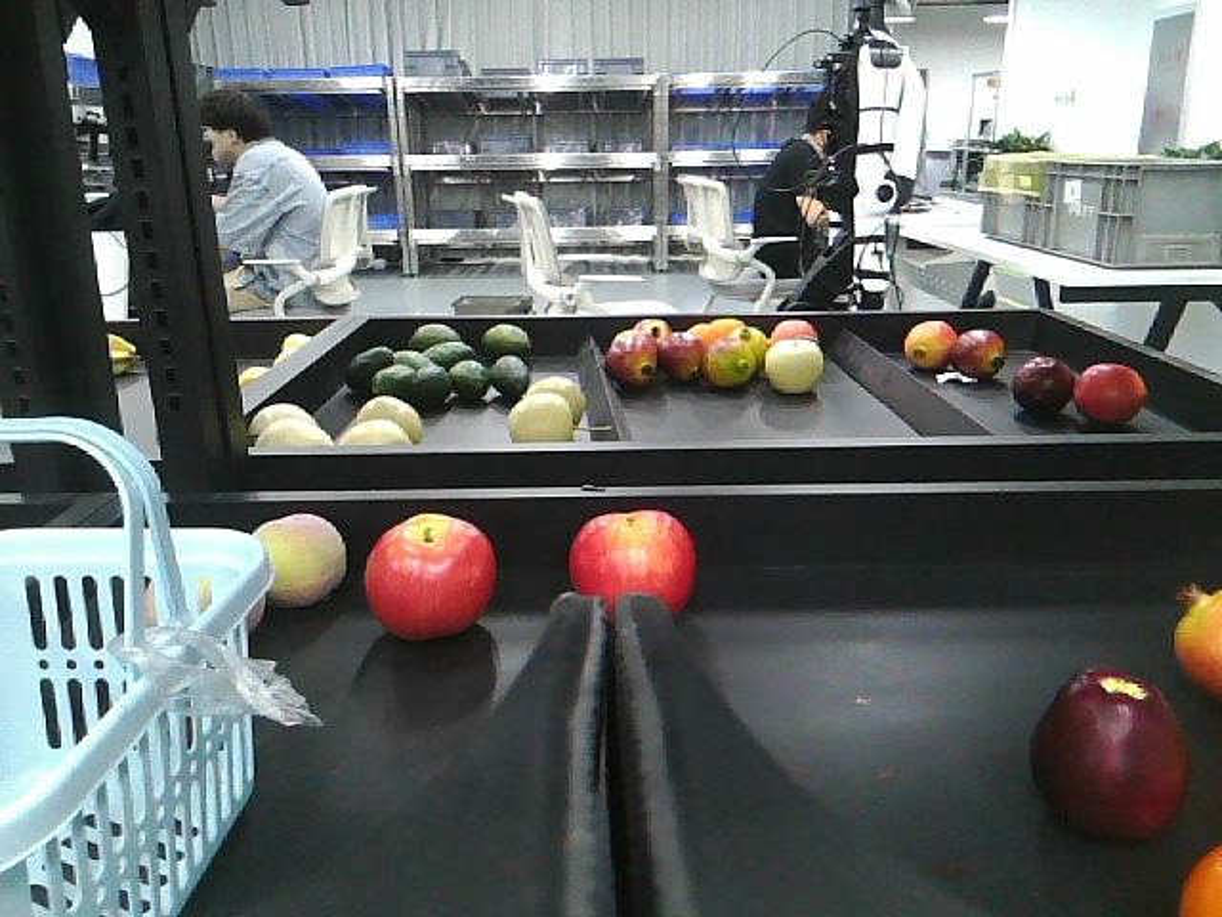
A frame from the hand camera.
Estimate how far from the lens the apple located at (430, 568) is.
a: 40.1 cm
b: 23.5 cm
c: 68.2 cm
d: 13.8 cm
c
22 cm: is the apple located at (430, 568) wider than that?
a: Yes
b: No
b
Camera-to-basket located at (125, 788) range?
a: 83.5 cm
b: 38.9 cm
b
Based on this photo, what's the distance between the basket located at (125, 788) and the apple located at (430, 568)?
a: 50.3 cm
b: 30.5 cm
b
